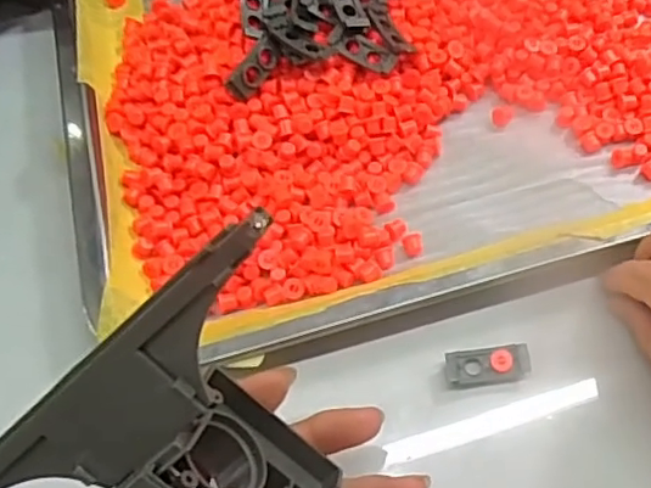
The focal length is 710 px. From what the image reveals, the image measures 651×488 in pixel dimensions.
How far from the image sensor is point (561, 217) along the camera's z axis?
31.5 cm

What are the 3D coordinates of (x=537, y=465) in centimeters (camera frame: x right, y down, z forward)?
(8.4, 8.8, 27.2)

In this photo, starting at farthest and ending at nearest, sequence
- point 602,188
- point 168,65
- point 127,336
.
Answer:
1. point 168,65
2. point 602,188
3. point 127,336

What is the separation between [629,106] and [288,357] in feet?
0.657

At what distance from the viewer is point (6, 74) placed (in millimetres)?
391

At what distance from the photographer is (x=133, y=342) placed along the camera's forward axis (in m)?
0.193

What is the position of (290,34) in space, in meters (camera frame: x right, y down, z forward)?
(-0.016, -0.100, 0.347)

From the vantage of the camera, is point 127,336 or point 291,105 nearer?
point 127,336

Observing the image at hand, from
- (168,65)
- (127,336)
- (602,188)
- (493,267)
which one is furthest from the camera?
(168,65)

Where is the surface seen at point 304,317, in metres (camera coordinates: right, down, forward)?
(-0.007, 0.029, 0.291)

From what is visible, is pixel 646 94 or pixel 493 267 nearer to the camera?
pixel 493 267

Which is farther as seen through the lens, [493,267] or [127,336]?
[493,267]

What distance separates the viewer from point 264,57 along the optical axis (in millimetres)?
346

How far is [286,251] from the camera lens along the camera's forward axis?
1.032 ft

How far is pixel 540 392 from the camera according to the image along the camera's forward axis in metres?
0.286

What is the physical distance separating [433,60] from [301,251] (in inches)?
4.72

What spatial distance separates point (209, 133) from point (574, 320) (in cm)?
18.6

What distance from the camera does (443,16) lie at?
14.15 inches

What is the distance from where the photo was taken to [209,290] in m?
0.183

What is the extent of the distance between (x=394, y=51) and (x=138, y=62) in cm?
12.6

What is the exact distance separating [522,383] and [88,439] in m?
0.168

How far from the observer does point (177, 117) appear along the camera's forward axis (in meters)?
0.345

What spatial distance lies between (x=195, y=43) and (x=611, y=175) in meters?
0.213
